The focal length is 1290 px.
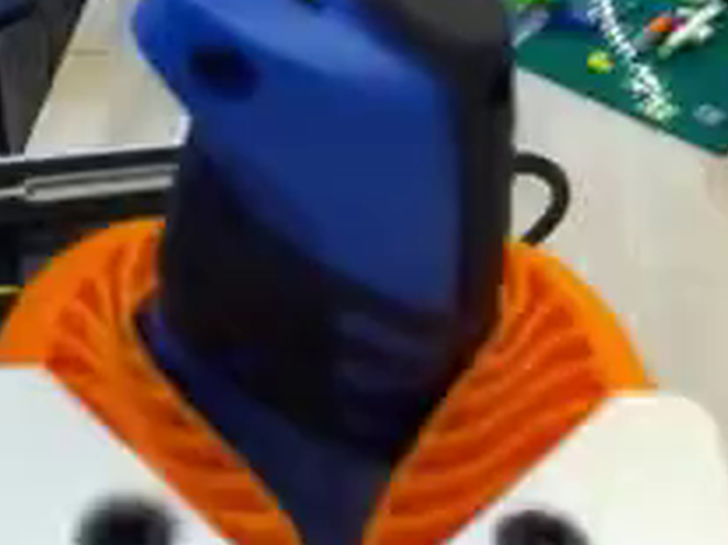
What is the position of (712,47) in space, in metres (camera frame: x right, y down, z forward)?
(0.238, -0.155, 0.890)

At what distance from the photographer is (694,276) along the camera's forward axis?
0.717 meters

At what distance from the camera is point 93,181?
26.9 centimetres

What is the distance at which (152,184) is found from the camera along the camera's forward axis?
0.270m

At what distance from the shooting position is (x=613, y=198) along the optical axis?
2.498 feet

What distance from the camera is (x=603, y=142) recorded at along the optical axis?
802mm

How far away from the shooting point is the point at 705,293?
2.321 feet

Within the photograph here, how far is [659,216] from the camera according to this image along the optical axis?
29.65 inches

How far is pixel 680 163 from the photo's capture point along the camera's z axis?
2.598 ft

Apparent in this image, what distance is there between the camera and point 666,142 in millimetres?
806
